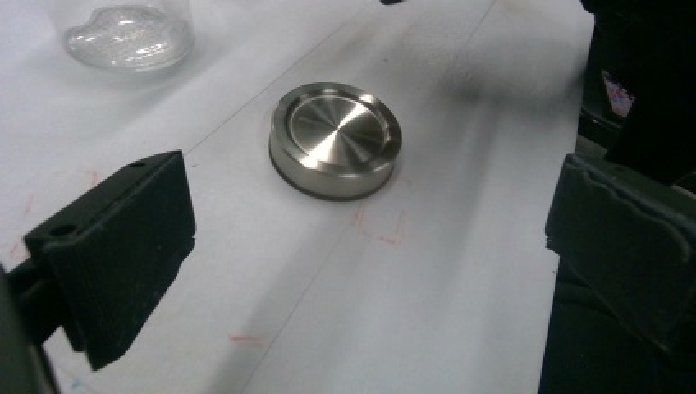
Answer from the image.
Question: If a box is put right beside the round steel lid on its left-hand side in the picture, is it horizontally closer to the jar than the round steel lid is? Answer in JSON.
Answer: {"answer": "yes"}

Question: Would nudging the camera leftward bring the jar closer to the middle of the view? Answer in JSON.
Answer: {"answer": "yes"}

Question: After applying np.flipud to the image, which would appear lower, the jar or the round steel lid? Answer in JSON.
Answer: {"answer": "the jar"}

